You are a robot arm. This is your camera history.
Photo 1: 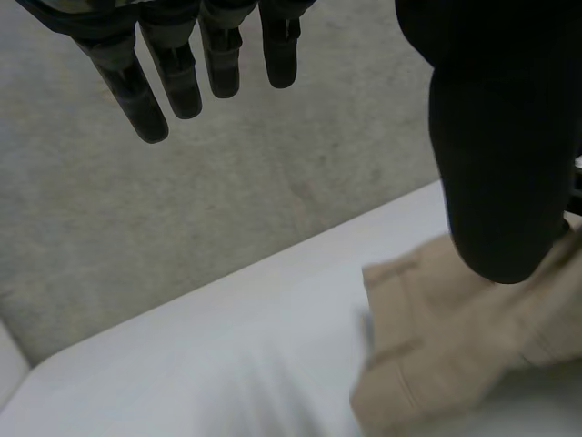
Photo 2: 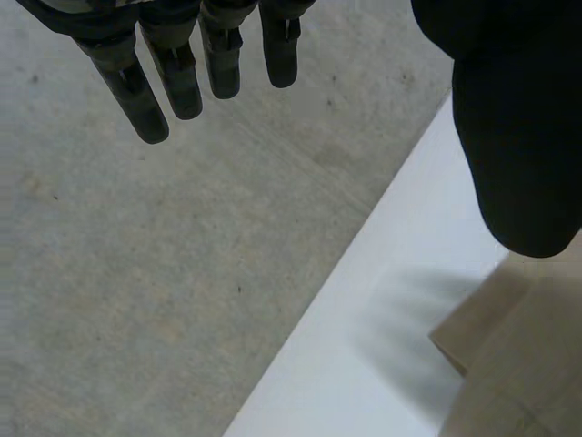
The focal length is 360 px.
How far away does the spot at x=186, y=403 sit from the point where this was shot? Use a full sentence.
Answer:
In camera coordinates, the spot at x=186, y=403 has a depth of 49.9 cm.
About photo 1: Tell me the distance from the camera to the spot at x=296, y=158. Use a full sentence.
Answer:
The spot at x=296, y=158 has a depth from the camera of 74.9 cm.
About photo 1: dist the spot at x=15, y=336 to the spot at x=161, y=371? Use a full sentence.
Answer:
A straight line from the spot at x=15, y=336 to the spot at x=161, y=371 would be 37.5 cm long.
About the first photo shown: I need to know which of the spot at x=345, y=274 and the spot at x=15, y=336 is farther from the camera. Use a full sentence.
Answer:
Of the spot at x=345, y=274 and the spot at x=15, y=336, the more remote from the camera is the spot at x=15, y=336.
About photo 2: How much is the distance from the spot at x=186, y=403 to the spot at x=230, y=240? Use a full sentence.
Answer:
The direct distance between the spot at x=186, y=403 and the spot at x=230, y=240 works out to 23.7 cm.
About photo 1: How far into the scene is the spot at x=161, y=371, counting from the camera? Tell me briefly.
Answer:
The spot at x=161, y=371 is at a depth of 45.9 cm.
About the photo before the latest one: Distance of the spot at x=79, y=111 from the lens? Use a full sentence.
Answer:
The spot at x=79, y=111 lies at roughly 61.6 cm from the camera.
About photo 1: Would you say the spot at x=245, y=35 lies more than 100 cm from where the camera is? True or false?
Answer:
False
